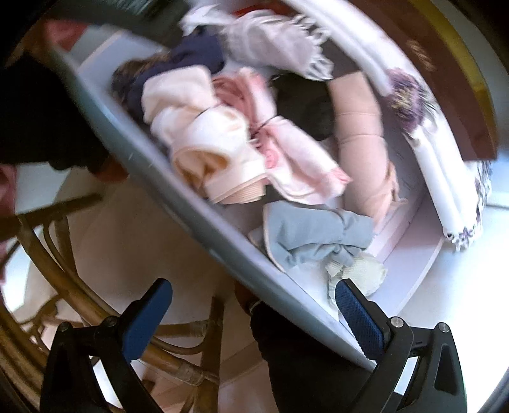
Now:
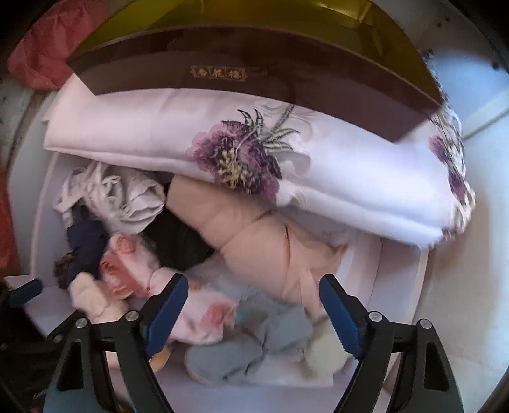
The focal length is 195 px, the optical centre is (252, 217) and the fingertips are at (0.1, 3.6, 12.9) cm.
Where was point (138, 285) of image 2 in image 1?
[256, 117]
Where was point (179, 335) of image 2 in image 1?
[281, 179]
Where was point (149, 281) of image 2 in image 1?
[270, 120]
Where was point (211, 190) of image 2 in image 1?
[370, 97]
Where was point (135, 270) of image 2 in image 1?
[263, 103]
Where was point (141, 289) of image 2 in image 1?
[255, 121]
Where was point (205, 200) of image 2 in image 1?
[366, 99]
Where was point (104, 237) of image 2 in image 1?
[222, 65]
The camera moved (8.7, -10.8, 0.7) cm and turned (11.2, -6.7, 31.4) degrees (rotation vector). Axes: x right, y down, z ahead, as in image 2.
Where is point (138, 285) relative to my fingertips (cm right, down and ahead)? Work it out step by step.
Match in image 1: (256, 117)
Lens distortion: too large to triangulate
Estimated depth ≈ 15.3 cm
Right of the camera ≈ -10.8 cm
Down from the camera ≈ 6.5 cm
Offset = (right, down, depth) - fingertips = (-10.8, 6.5, 15.3) - (0.1, 3.6, 12.9) = (-10.9, 2.9, 2.4) cm
Between the fingers? no
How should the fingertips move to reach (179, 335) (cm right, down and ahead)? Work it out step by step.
Match in image 1: (281, 179)
Lens distortion: too large to triangulate
Estimated depth ≈ 14.2 cm
Right of the camera ≈ -6.6 cm
Down from the camera ≈ 10.6 cm
Offset = (right, down, depth) - fingertips = (-6.6, 10.6, 14.2) - (0.1, 3.6, 12.9) = (-6.7, 7.0, 1.3) cm
Between the fingers? no
